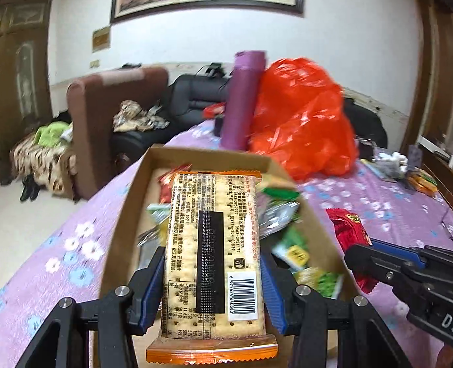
> Find out if the cardboard box @ (x=120, y=227) is farther than 400 mm from the camera
A) No
B) Yes
A
> Of the two, the purple tumbler @ (x=244, y=101) and the bulging orange-red plastic bag @ (x=302, y=121), which one is farther back?
A) the bulging orange-red plastic bag
B) the purple tumbler
B
> Tell me the distance from the viewpoint to the cracker packet @ (x=213, y=259).
A) 67 mm
B) 104 mm
B
> I want to know how far the point at (x=372, y=229) is from the camera.
A) 714 mm
B) 432 mm
C) 261 mm
C
> Estimate the distance between the camera and the point at (x=164, y=69).
A) 964 mm
B) 2789 mm
C) 4742 mm
D) 1640 mm
D
